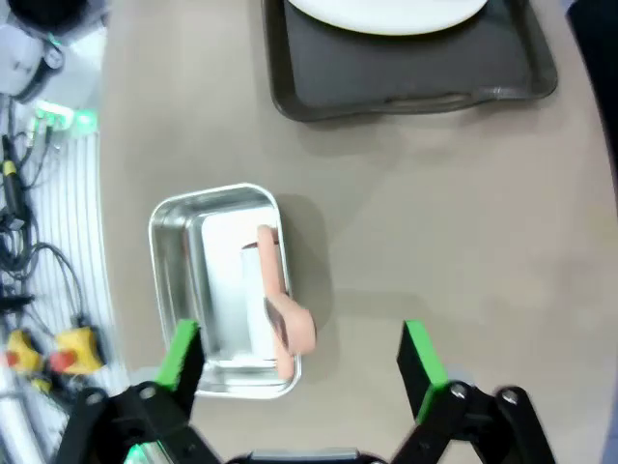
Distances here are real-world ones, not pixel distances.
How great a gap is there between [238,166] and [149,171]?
0.364 feet

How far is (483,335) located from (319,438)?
7.89 inches

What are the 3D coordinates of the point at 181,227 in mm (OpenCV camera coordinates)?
(-131, -11, 341)

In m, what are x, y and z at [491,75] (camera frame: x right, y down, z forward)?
(0.179, -0.160, 0.288)

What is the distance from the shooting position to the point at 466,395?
0.087 meters

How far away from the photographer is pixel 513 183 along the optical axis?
0.972ft

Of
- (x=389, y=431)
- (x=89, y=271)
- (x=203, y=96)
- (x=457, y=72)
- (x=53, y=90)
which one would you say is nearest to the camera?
(x=457, y=72)

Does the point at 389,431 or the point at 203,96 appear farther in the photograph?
the point at 203,96

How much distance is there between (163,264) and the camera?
0.315 m

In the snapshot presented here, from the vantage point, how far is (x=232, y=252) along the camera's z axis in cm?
34.9

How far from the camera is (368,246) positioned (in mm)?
324

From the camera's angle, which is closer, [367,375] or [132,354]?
[367,375]

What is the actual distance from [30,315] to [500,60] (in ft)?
3.103

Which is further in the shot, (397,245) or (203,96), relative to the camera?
(203,96)

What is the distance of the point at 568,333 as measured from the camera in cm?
28.4

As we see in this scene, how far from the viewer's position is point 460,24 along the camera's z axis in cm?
29.2

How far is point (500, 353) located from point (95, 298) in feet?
2.088

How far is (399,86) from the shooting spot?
30.6 centimetres

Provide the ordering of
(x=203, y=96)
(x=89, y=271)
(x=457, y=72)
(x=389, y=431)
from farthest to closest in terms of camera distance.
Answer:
(x=89, y=271)
(x=203, y=96)
(x=389, y=431)
(x=457, y=72)

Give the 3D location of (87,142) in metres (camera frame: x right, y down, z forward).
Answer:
(-0.417, -0.180, 0.550)

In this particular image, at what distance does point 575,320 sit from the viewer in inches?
11.13

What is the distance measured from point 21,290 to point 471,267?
862mm

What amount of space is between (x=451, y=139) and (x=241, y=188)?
0.199m
